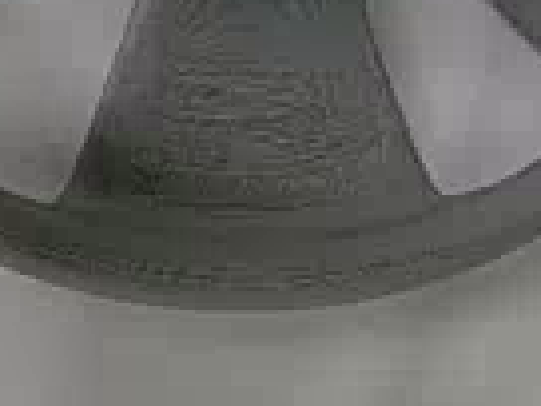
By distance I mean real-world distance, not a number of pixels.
- Give an estimate of the distance between the spot at pixel (105, 312) and the spot at pixel (447, 37).
- The 3D distance between the spot at pixel (105, 312) and the spot at pixel (447, 37) comes to 11.9 centimetres.
- What's the depth of the spot at pixel (97, 145) in this frame?
- The z-distance from the camera to the spot at pixel (97, 145) is 21.5 centimetres.
- What depth would a depth sensor at the camera report for the spot at pixel (296, 212)?
- From where the picture was taken, the spot at pixel (296, 212) is about 21.4 centimetres away.
- Estimate the real-world distance between the spot at pixel (97, 145) and the spot at pixel (232, 260).
- As the crow flies, the spot at pixel (97, 145) to the spot at pixel (232, 260) is 5.1 centimetres.
- Estimate depth: the spot at pixel (447, 37).
- The estimated depth of the spot at pixel (447, 37) from the camera is 23.8 centimetres.
